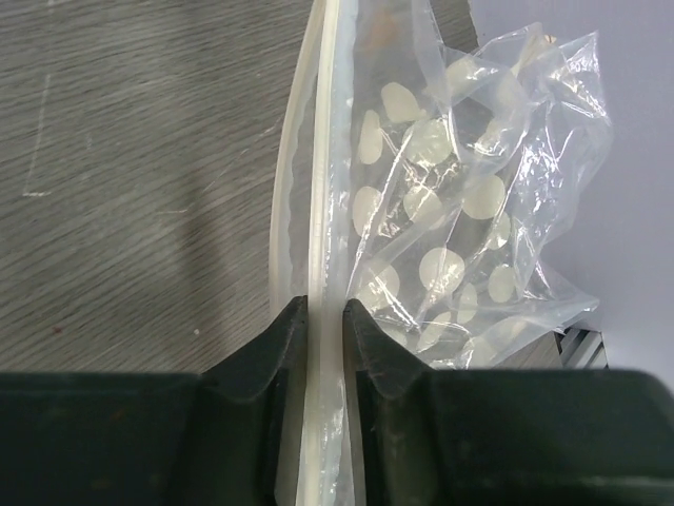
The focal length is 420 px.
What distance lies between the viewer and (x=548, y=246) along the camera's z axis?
400mm

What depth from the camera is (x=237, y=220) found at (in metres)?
0.191

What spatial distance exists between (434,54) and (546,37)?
4.06 inches

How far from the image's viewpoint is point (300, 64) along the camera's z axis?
20.2 centimetres

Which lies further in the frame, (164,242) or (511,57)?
(511,57)

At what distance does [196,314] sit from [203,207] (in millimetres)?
47

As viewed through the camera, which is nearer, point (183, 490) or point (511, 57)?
point (183, 490)

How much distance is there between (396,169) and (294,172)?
0.064 m

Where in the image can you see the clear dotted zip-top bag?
(464,200)

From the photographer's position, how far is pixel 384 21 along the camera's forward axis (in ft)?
0.755

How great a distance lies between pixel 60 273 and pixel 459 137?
222mm

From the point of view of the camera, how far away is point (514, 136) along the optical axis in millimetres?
279

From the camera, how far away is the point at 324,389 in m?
0.129

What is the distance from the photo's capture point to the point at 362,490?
75mm

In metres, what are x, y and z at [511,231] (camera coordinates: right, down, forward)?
(0.127, -0.019, 0.290)

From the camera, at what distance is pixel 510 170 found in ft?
0.921

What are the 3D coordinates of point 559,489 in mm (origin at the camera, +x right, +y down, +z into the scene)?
(16, 17, 29)

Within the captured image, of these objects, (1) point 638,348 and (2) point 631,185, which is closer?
(2) point 631,185
